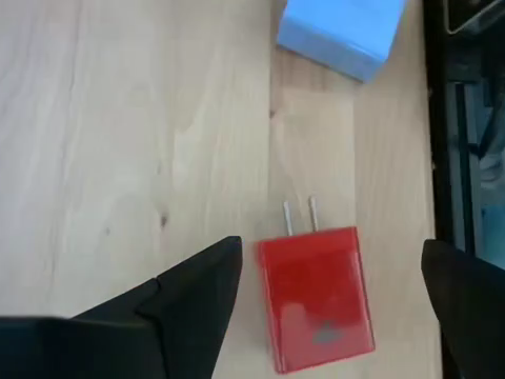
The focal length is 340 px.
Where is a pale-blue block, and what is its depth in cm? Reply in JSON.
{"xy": [340, 32], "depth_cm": 16.5}
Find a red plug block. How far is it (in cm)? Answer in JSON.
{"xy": [311, 300], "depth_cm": 14.2}
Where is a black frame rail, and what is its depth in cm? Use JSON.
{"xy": [445, 158], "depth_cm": 19.9}
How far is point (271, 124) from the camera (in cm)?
17.9
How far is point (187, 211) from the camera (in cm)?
16.3
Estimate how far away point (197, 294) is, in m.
0.072
